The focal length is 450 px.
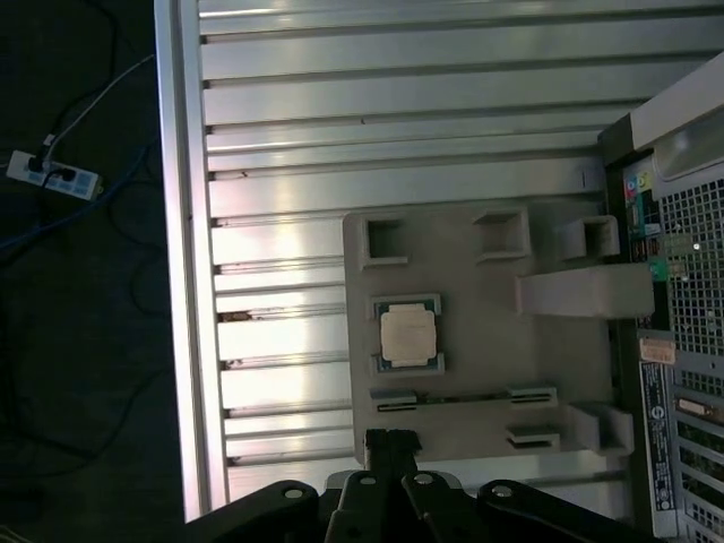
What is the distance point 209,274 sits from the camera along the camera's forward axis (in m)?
0.37

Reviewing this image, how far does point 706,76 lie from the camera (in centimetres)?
25.9

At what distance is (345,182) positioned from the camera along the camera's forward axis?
1.242 feet

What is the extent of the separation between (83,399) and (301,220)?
110.6cm

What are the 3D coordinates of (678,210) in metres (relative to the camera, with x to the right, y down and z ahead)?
(0.223, -0.047, 0.311)

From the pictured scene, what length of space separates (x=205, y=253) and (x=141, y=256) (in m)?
0.93

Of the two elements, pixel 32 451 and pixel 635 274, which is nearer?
pixel 635 274

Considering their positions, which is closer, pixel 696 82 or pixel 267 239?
pixel 696 82

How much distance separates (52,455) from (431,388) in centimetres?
123.2

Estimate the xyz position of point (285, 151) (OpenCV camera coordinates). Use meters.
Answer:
(-0.063, -0.108, 0.379)

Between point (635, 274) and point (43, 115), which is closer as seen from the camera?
point (635, 274)

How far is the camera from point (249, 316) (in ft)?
1.23

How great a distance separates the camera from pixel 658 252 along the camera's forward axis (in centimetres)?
33.2

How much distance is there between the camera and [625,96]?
38.8 cm

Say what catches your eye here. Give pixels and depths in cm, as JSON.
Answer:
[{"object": "cpu", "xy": [407, 335], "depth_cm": 35.4}, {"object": "grey holder", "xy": [475, 341], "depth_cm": 36.9}]

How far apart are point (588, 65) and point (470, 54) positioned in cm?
10.6

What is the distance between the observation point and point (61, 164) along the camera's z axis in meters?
1.18

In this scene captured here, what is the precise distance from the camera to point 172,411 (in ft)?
3.84
